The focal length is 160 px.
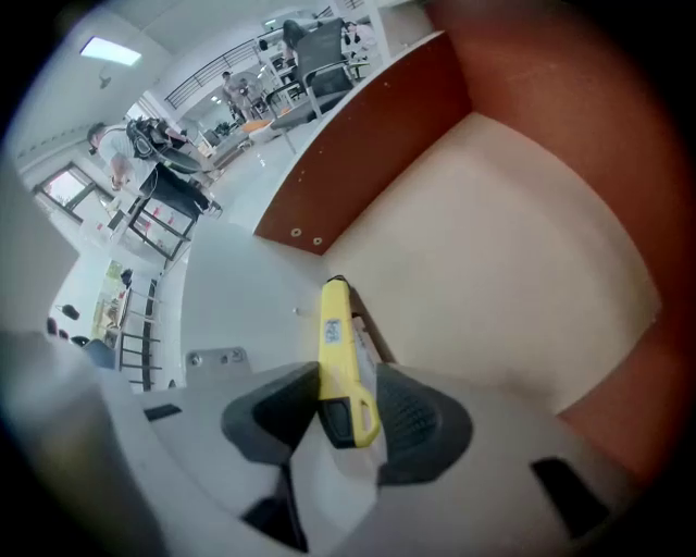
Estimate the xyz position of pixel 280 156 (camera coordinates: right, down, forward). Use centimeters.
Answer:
(-80.9, -146.4, 155.8)

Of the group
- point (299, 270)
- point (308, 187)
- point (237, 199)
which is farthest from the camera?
point (237, 199)

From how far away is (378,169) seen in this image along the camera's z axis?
0.485 feet

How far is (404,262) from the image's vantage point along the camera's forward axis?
15.0 cm

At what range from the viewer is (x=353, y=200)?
0.170 m

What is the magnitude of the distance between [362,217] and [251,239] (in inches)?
4.88

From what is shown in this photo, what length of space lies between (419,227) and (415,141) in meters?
0.094

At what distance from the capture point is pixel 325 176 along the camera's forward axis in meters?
0.136

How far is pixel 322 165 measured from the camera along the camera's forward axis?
0.127 metres

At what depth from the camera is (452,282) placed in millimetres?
123

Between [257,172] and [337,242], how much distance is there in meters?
2.103

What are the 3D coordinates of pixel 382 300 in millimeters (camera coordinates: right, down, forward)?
(32, 19, 158)

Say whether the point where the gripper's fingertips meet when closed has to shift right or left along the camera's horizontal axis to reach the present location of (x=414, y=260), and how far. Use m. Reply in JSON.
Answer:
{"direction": "right", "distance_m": 0.067}

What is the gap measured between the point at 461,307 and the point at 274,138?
3.346m

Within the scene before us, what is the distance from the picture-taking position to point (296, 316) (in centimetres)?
13.7

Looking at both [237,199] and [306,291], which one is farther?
[237,199]

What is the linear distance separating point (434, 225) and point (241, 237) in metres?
0.185

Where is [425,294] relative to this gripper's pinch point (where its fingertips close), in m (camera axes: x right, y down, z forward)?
(0.073, -0.042, 0.029)

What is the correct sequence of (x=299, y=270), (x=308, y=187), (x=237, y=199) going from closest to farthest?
(x=308, y=187) < (x=299, y=270) < (x=237, y=199)

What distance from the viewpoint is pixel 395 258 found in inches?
6.12

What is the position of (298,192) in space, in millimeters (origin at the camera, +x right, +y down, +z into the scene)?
(-47, -84, 138)

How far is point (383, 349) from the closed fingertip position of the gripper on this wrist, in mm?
60

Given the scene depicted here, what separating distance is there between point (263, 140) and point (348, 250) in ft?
10.790

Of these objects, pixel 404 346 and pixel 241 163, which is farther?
pixel 241 163

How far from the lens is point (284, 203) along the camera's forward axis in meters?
0.142
